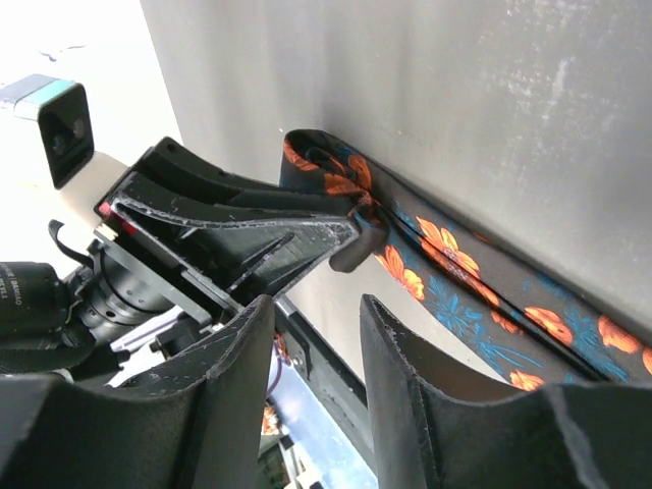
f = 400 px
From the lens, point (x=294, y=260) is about 231 millimeters away.
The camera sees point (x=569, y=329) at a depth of 157 millimeters.
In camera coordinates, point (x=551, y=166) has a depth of 141 millimeters.
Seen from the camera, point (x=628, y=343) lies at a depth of 138 millimeters.
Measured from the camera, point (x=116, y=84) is 580 millimeters away.
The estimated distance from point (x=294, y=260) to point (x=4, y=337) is 160 millimeters.
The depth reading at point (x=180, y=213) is 201 millimeters.
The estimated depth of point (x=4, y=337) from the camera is 210 millimeters.
